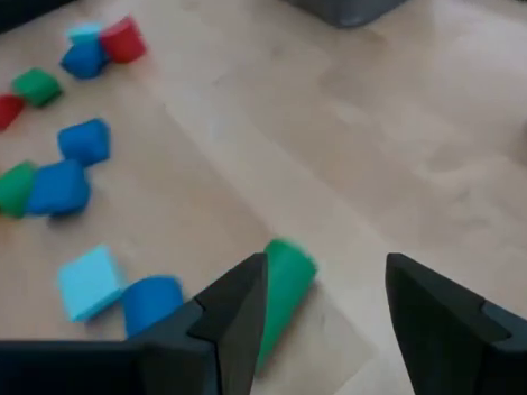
Input: Tell me how much farther the gripper must advance to line up with the green cylinder.
A: 0.06 m
B: 0.03 m
Output: A
Input: Tell me how much farther the gripper must advance to line up with the green block at (10,186).
A: 0.14 m
B: 0.26 m
Output: A
Input: Tell me how much farther the gripper must advance to line up with the light blue cube at (92,281).
A: 0.29 m
B: 0.15 m
C: 0.08 m
Output: C
Input: Before grasping, in my camera's picture, do I need to go up or down to point straight at the light blue cube at (92,281)?
A: down
B: up
Output: A
Input: For this frame, decide whether the end effector is aligned with the green cylinder to within 0.01 m.
A: No
B: Yes
Output: A
Input: Relative to my gripper, is the light blue cube at (92,281) on the left or the right?
A: left
B: right
Output: A
